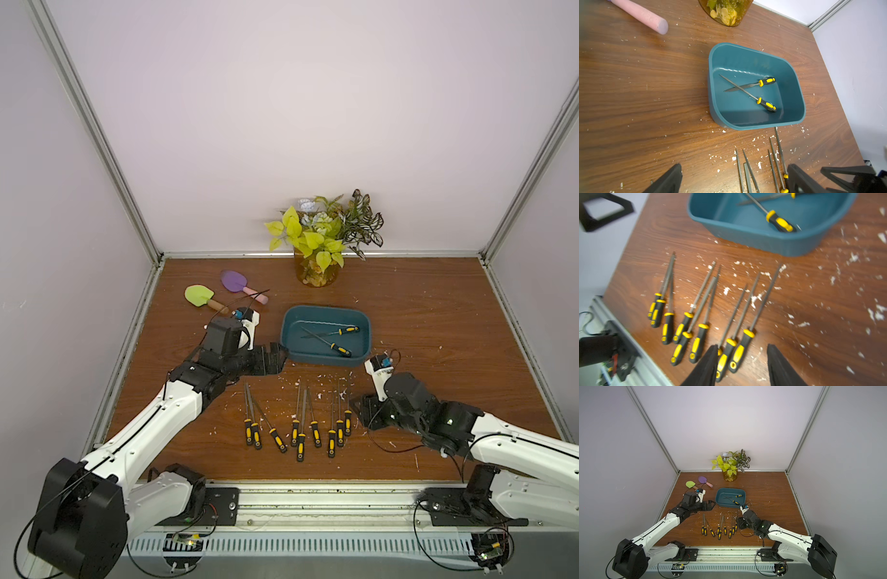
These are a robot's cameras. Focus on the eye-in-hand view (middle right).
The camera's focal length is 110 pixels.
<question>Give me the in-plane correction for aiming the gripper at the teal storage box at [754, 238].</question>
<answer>right by 2.0 centimeters, then up by 8.0 centimeters</answer>
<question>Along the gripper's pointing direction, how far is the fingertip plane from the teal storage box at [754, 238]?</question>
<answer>~10.6 centimeters</answer>
